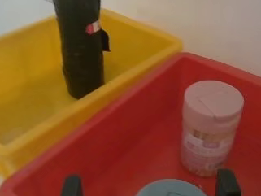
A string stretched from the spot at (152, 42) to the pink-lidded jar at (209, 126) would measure 16.7 centimetres.
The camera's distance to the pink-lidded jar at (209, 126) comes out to 25.9 centimetres.
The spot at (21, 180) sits 22.0 centimetres from the camera.
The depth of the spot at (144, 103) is 31.8 centimetres.
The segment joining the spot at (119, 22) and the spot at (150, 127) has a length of 15.4 centimetres.
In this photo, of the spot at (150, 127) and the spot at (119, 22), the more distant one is the spot at (119, 22).
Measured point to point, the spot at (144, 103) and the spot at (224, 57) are 16.3 centimetres apart.
